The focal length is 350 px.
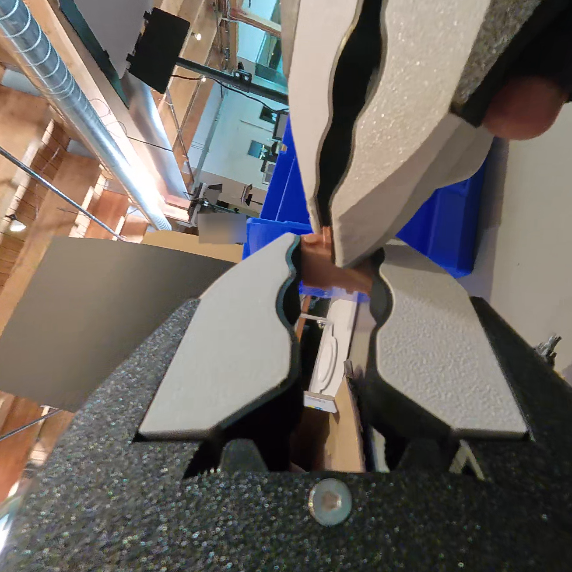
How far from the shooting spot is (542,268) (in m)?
0.196

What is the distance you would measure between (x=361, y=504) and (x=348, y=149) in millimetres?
98

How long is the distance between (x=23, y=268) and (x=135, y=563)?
202.53 inches

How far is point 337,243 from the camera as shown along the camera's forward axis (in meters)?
0.109

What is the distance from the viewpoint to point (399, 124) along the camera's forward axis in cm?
8.2

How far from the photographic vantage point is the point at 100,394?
0.077m

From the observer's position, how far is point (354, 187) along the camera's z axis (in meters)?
0.095

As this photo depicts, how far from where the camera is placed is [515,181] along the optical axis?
9.33 inches

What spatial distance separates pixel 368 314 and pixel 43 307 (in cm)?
59.3

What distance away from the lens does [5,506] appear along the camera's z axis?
4375mm

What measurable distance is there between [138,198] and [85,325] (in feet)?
15.565

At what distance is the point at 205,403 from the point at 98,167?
5.263m

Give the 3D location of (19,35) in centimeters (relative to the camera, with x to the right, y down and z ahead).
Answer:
(-153.4, -148.8, 222.8)

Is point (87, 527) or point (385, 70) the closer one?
point (87, 527)

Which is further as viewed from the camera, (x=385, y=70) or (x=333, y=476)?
(x=385, y=70)

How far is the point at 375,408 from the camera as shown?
0.073 meters

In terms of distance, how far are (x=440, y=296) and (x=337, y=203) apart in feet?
0.129

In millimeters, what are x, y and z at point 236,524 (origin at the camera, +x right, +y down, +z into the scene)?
(-6, 32, 51)

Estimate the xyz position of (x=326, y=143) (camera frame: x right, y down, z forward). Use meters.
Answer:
(0.013, -0.044, 0.105)

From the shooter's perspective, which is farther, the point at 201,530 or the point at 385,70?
the point at 385,70

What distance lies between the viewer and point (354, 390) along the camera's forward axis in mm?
412
